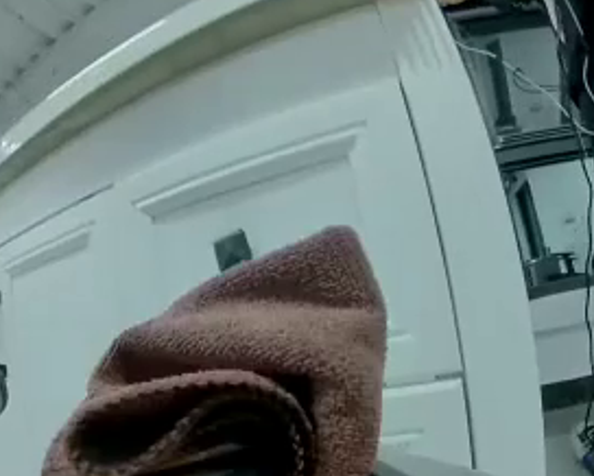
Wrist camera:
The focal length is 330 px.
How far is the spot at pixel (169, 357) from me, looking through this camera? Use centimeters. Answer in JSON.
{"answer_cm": 7.8}
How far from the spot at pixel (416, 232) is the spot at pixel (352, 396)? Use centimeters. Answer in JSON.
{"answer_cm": 17.4}
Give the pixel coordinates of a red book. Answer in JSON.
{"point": null}
